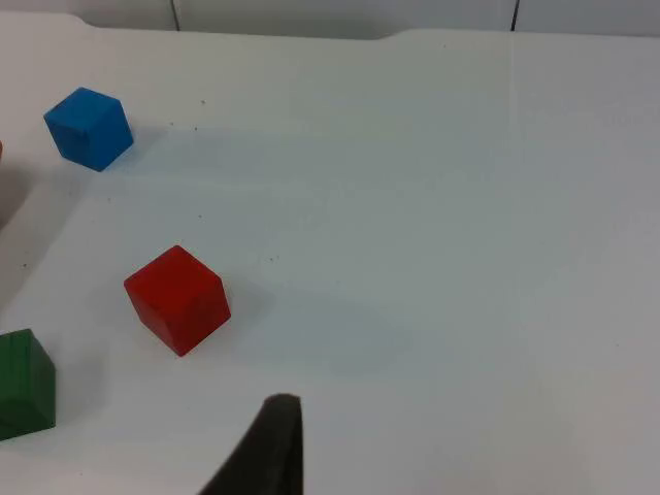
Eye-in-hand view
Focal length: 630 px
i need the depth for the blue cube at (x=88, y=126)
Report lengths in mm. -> 554mm
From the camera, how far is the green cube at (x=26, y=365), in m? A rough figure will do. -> 0.40m
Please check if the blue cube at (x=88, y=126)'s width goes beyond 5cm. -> yes
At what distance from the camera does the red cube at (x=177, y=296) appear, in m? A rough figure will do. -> 0.43m
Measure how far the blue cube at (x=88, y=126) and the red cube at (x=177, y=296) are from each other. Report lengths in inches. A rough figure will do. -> 9in
